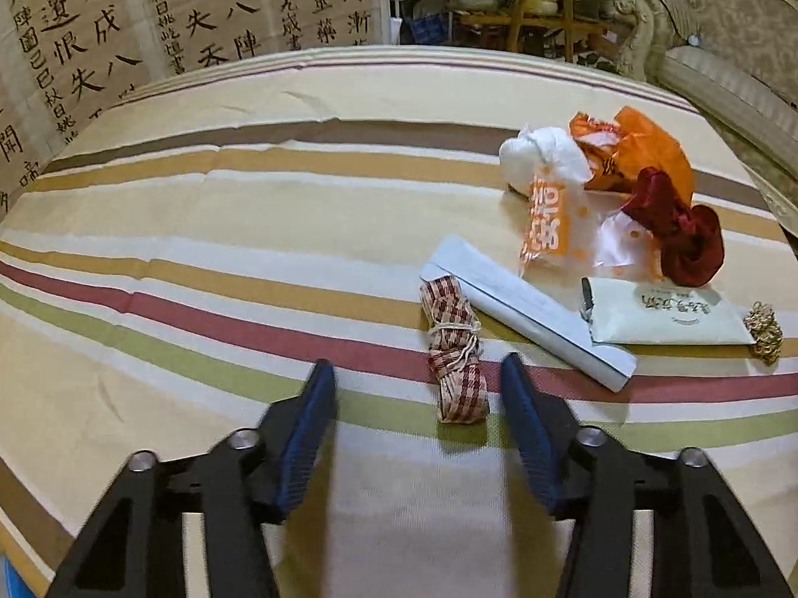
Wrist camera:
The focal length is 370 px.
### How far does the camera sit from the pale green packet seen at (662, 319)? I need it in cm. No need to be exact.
12 cm

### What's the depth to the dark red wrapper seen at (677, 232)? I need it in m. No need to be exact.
0.13 m

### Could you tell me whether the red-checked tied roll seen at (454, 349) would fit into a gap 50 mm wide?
yes

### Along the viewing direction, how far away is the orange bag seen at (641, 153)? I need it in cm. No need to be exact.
15 cm

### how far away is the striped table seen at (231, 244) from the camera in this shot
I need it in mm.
172 mm

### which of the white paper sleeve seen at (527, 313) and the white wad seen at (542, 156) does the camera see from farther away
the white wad

